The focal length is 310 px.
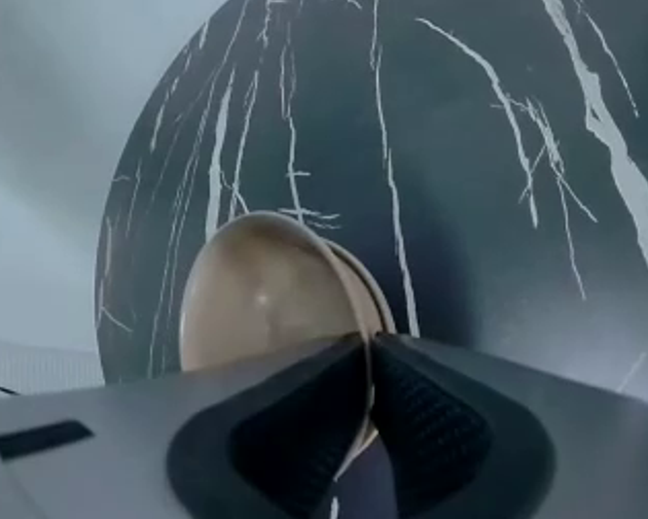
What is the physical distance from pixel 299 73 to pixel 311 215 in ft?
0.501

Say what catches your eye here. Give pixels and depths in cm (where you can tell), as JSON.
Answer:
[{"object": "bowl", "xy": [264, 295]}, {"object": "table", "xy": [529, 110], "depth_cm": 15.3}]

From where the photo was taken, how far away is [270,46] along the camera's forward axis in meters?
0.300

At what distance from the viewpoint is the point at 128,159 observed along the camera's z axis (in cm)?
41.5

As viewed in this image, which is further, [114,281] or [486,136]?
[114,281]

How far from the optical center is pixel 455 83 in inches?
7.19

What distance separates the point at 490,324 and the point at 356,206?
0.112 metres

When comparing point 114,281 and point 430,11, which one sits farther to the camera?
point 114,281

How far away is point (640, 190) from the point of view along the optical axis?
116mm

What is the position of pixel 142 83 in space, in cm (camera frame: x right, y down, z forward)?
(-35.3, -30.8, 48.6)

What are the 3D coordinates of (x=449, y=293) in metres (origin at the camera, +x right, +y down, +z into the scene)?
(0.070, 0.021, 0.169)

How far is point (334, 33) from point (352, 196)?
0.183m

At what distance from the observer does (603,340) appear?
0.404 feet

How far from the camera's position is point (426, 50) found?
0.198m

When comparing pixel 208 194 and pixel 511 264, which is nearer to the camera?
pixel 511 264

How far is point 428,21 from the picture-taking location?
0.660 ft

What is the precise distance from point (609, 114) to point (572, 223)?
0.077m

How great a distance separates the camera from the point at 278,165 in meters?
0.253
